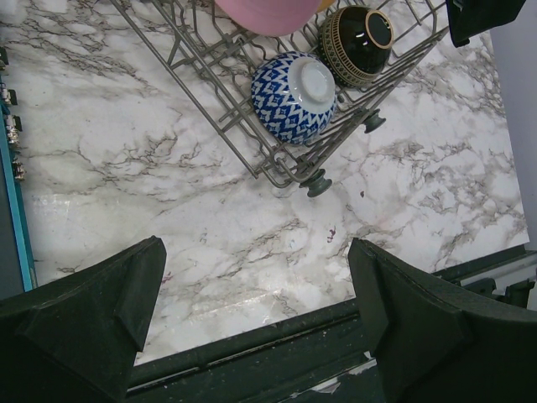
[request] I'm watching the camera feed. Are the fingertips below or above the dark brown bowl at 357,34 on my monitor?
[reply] below
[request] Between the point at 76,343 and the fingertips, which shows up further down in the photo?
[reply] the point at 76,343
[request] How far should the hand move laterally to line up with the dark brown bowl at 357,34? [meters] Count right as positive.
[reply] 0.119
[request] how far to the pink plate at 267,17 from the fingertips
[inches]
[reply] 11.6
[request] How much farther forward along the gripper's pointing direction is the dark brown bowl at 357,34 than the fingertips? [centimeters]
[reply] 36.2
